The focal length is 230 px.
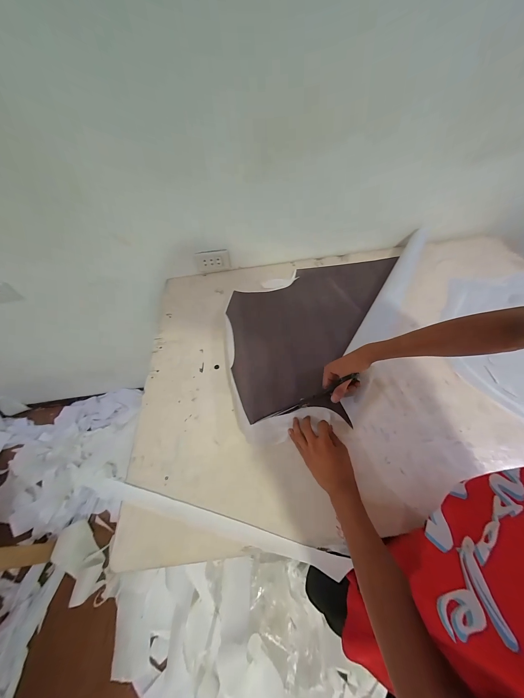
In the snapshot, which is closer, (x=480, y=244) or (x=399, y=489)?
(x=399, y=489)

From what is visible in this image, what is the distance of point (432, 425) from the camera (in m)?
0.502

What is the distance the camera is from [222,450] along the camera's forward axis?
503 mm

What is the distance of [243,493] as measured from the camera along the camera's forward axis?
1.478 ft

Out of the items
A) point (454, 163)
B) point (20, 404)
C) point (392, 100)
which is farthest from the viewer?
point (20, 404)

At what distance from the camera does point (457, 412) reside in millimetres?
510

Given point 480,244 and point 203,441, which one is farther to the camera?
point 480,244

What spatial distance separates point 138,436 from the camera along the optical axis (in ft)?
1.749

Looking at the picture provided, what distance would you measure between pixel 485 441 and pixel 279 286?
0.639 meters

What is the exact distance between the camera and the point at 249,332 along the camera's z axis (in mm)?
660

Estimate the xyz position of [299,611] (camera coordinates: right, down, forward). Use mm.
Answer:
(143, 998, 893)

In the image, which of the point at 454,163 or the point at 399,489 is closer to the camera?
the point at 399,489

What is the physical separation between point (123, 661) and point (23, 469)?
1002 millimetres

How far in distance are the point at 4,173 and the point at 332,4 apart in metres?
0.805

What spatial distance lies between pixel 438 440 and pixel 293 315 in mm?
447

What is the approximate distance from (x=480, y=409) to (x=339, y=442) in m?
0.324

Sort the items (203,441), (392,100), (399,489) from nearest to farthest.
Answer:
(399,489) → (203,441) → (392,100)

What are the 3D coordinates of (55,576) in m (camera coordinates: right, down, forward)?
(-0.908, 1.000, 1.033)

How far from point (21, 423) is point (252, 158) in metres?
1.894

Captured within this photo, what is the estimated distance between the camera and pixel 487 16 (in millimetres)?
538

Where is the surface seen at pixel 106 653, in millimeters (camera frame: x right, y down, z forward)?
(-608, 1188, 915)

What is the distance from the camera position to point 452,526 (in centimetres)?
28.5

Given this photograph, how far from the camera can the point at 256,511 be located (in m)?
0.431
